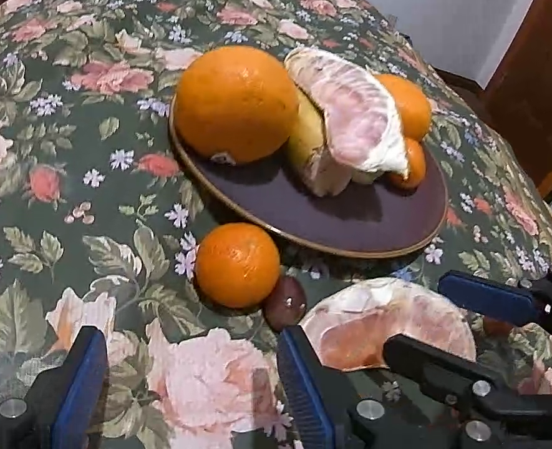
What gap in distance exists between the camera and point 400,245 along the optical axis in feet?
0.673

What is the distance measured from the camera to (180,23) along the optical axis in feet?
1.144

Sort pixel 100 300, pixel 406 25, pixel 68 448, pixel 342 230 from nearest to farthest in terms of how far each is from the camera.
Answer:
pixel 68 448 < pixel 100 300 < pixel 342 230 < pixel 406 25

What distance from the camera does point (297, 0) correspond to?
48.2 centimetres

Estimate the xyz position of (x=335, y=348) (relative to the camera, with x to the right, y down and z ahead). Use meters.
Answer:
(0.026, 0.051, 0.155)

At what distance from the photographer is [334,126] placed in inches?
7.93

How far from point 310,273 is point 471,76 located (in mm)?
2476

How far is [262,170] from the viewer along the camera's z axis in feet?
0.743

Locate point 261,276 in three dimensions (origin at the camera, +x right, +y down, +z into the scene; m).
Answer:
(-0.006, 0.021, 0.156)

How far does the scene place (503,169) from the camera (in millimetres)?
370

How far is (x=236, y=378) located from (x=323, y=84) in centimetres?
17.3

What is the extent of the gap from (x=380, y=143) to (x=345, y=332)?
3.90 inches

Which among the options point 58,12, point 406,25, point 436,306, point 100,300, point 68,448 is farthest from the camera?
point 406,25

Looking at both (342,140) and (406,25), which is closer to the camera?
(342,140)

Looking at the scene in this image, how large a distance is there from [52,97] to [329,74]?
0.179 m

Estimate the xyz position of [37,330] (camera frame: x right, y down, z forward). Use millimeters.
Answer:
(-86, 39, 117)

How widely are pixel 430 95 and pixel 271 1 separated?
0.786ft

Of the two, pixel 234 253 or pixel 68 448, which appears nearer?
pixel 68 448

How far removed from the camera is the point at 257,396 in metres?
0.139

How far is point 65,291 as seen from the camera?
0.438ft

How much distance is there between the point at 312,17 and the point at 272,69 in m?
0.348

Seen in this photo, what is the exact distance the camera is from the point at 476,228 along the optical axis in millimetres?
259

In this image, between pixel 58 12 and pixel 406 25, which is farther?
pixel 406 25
